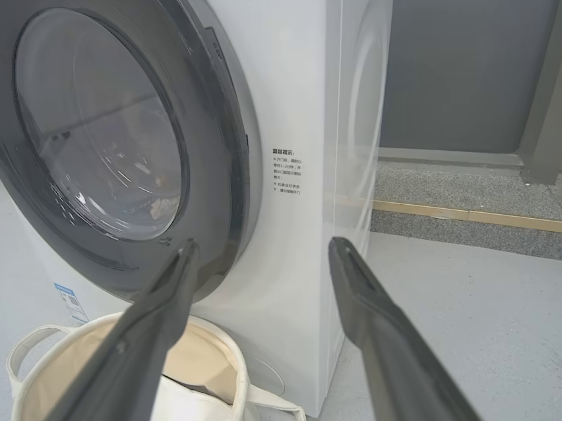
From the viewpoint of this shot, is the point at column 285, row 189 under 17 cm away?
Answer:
No
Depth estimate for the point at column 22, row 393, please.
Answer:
Roughly 40.0 cm
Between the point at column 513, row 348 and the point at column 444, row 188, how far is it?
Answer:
Roughly 52.0 cm
